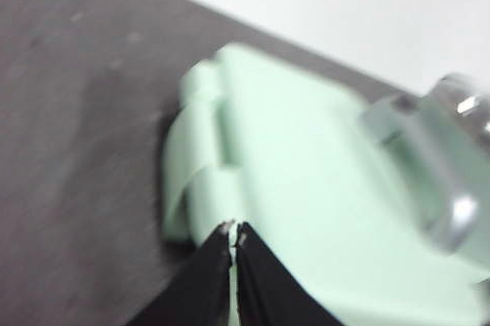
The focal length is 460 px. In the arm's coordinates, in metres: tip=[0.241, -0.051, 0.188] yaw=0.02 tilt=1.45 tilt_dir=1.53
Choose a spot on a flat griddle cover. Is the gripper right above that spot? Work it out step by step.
Flat griddle cover: at (308, 187)
Where the gripper would land: below the picture
Gap right in the picture ~ 0.083 m
Gap up in the picture ~ 0.151 m
Picture right, in the arm's axes = (cos(yaw), sin(yaw)) = (cos(0.02), sin(0.02)) = (1.000, 0.020)
Picture up, in the arm's axes = (-sin(yaw), cos(yaw)) = (-0.020, 1.000)
Move = gap right * picture right + gap up * picture up = 0.083 * (1.000, 0.020) + 0.151 * (-0.020, 1.000) = (0.080, 0.153) m
Target = tip + move = (0.241, -0.051) + (0.080, 0.153) = (0.321, 0.102) m
Length of the move = sqrt(0.080**2 + 0.153**2) = 0.173 m
Lined up (within 0.02 m)? 0.173 >= 0.02, so no
